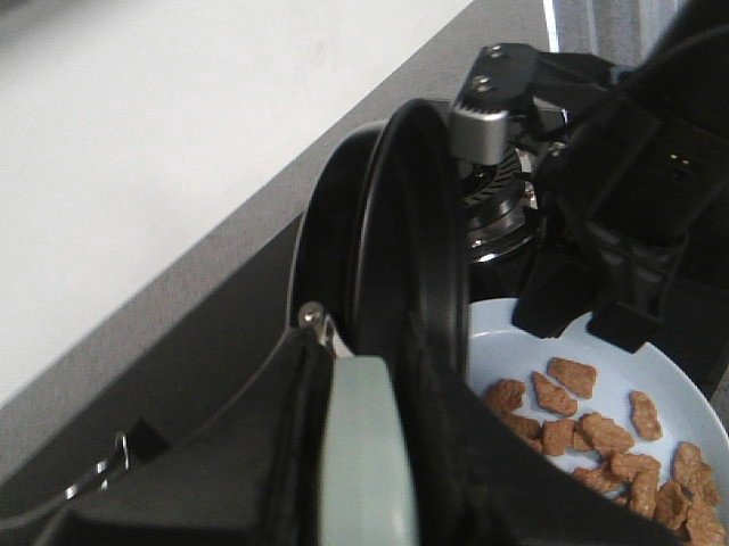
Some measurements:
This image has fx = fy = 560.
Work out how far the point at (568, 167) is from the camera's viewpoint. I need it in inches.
The depth is 9.9 inches.
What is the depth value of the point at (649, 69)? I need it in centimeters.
The point at (649, 69) sits about 21.9 centimeters away.
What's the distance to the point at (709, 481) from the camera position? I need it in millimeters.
That's 300 millimeters.
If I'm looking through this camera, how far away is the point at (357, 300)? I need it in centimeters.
Roughly 14.6 centimeters from the viewpoint.
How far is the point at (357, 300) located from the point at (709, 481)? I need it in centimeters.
I get 26.5 centimeters.
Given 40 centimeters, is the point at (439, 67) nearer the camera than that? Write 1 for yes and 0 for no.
0
